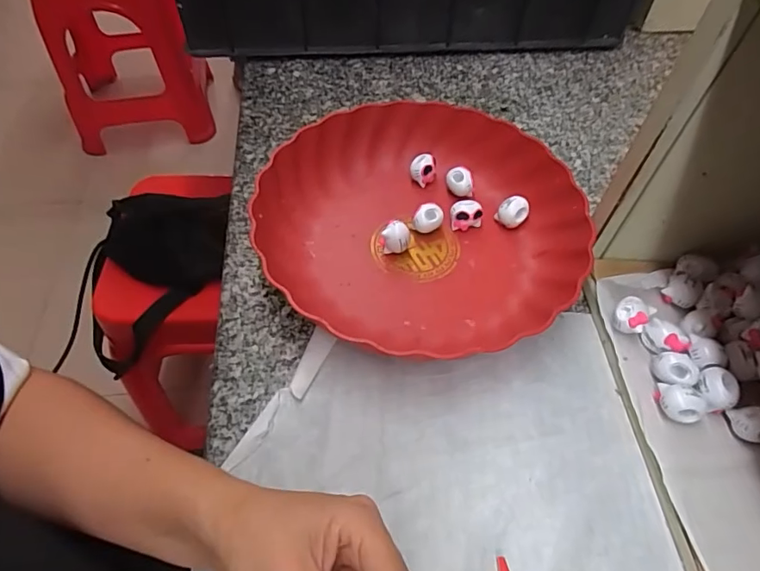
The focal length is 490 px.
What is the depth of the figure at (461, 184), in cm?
42.2
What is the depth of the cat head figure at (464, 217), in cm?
40.0
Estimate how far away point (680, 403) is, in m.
0.29
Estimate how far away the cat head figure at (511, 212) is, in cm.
40.3
